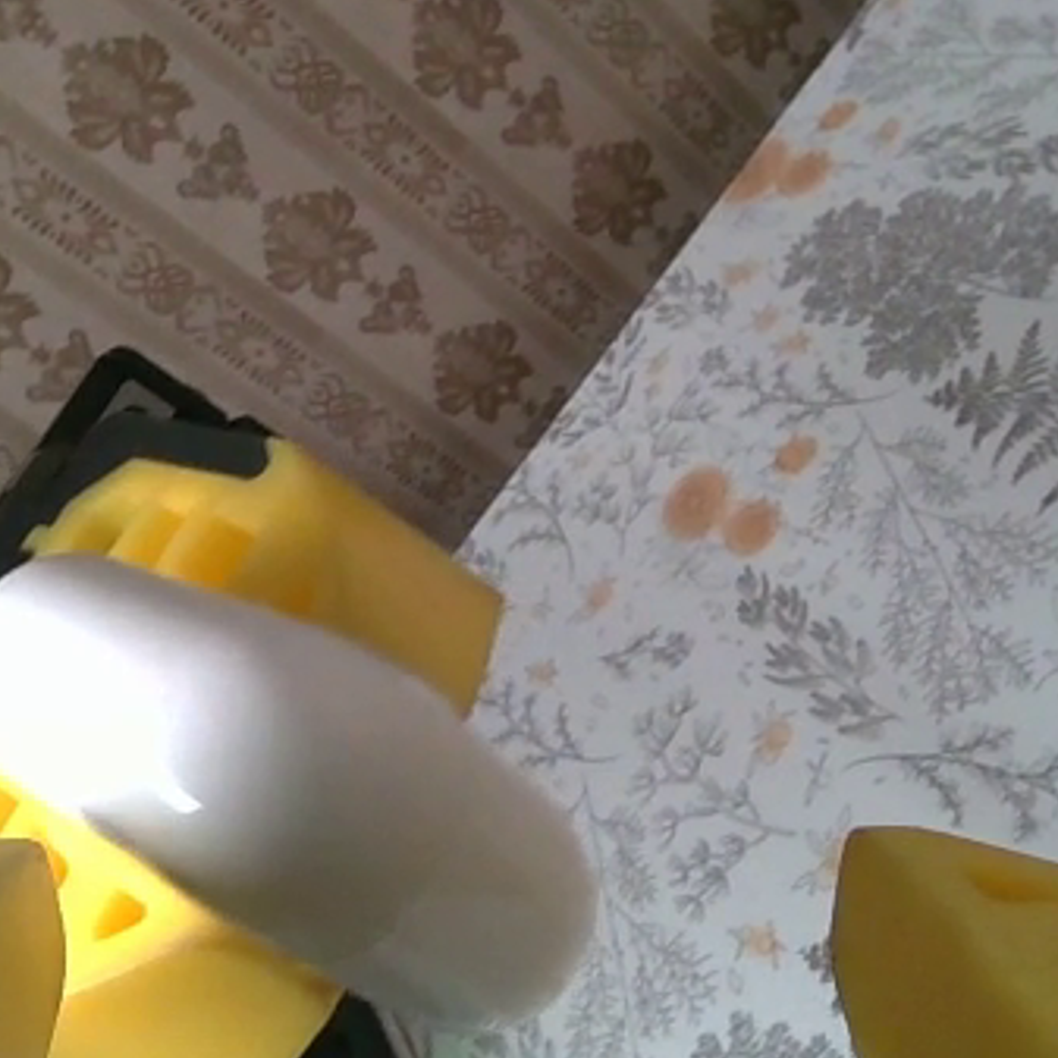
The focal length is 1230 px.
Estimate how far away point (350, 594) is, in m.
0.128
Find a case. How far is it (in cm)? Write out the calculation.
Pixel: (271, 783)
Edge pixels: (205, 904), (358, 649)
Span in pixels = √((358 − 205)² + (904 − 649)²) = 297 px
Physical span ≈ 2.1 cm
Distance = focal length × physical span ÷ span in pixels = 1230 × 2.1 ÷ 297 = 8.7 cm
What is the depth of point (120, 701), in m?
0.088
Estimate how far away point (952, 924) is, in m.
0.074
